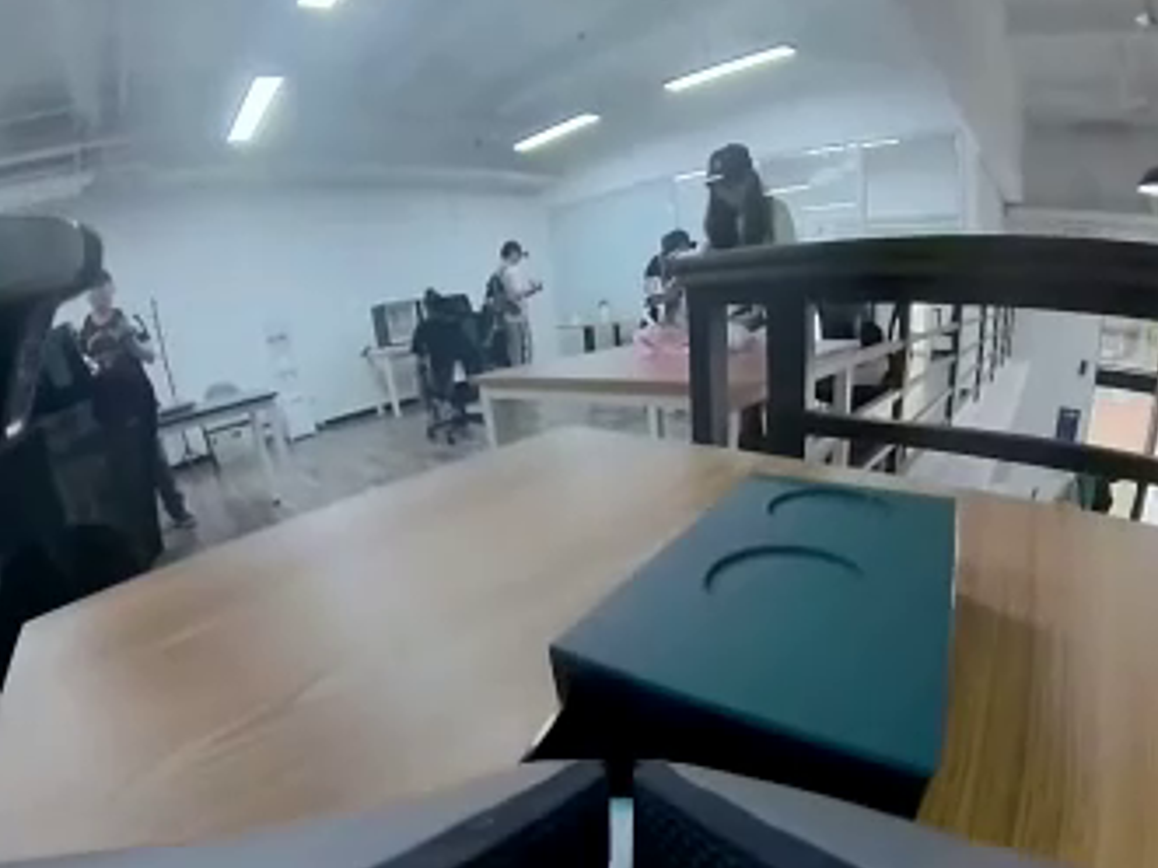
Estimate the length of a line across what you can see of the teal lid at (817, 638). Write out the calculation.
Real size ≈ 15.3 cm
Opposite edges: (601, 605), (950, 659)
Size in pixels = √((950 - 601)² + (659 - 605)²) = 353 px
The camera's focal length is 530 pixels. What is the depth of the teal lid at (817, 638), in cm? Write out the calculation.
Depth = focal length × real size / size in pixels = 530 × 15.3 / 353 = 23.0 cm
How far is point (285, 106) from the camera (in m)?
4.188
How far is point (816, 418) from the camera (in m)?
0.769
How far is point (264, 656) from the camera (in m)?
0.334
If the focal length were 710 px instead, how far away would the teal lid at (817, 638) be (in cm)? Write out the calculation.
Depth = focal length × real size / size in pixels = 710 × 15.3 / 353 = 30.8 cm
